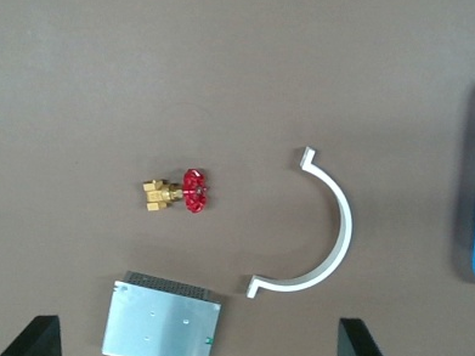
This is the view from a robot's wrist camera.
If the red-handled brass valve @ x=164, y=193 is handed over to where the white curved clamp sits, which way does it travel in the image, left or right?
right
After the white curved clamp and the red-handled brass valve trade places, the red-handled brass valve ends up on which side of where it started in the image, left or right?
right
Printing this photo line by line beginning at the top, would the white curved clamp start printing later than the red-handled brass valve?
yes
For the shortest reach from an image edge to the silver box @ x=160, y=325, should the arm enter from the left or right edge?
left
